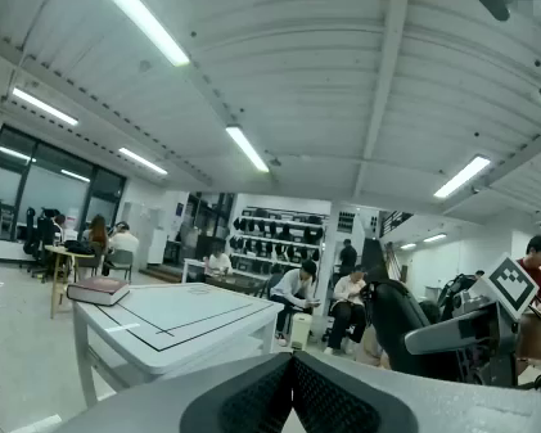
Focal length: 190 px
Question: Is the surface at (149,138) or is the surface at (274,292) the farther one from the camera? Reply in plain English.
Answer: The surface at (149,138).

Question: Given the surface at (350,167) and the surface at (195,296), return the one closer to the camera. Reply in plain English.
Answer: It looks like the surface at (195,296) is nearer.

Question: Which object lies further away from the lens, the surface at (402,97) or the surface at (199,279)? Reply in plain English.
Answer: The surface at (199,279) is more distant.

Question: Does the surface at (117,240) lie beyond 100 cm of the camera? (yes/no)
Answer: yes

